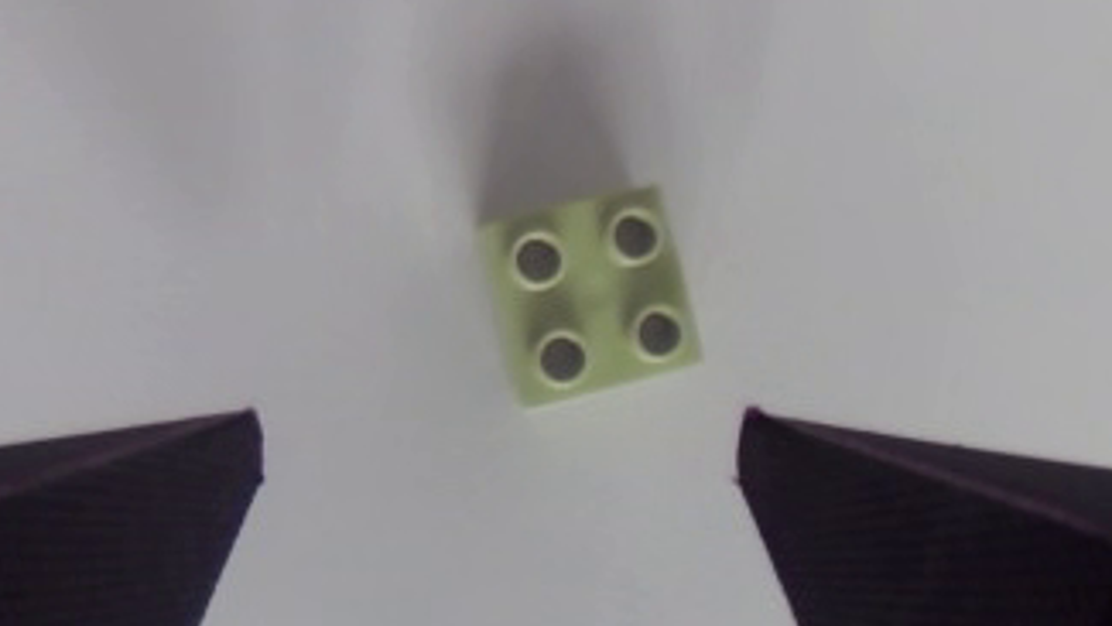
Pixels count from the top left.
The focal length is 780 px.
Measured side to side, is the lime brick located at <593, 299> larger than 0.7 in? Yes or no?
=> Yes
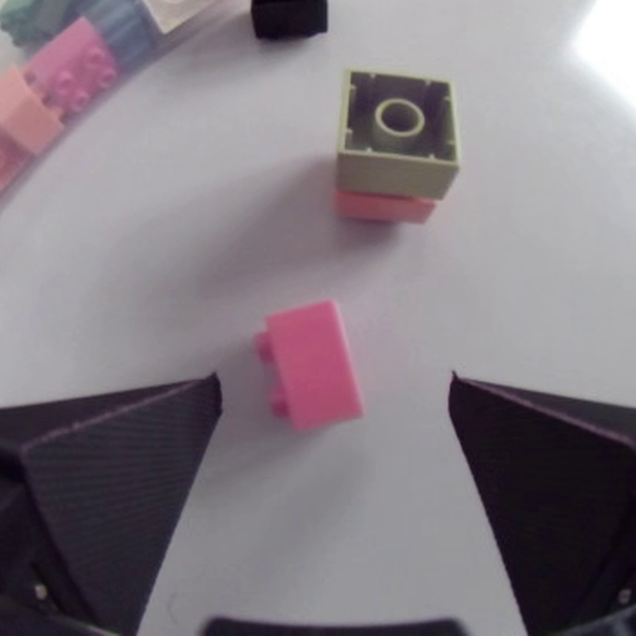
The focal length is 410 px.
Measured side to side, is the small pink brick located at <313, 362> larger than 2 in? Yes or no?
=> No
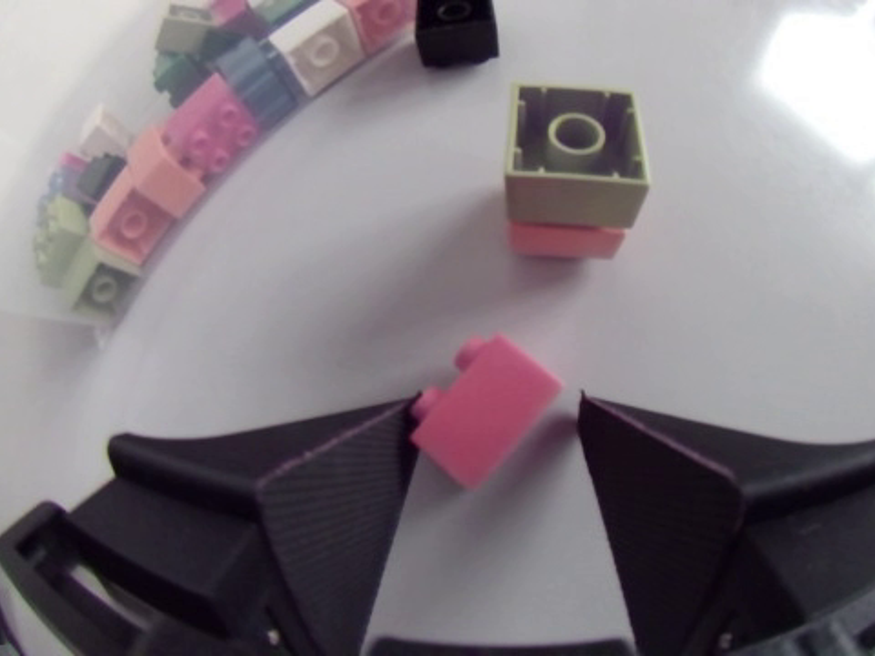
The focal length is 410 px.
Measured side to side, is the red brick located at <483, 410> larger than 0.35 in? Yes or no?
=> Yes
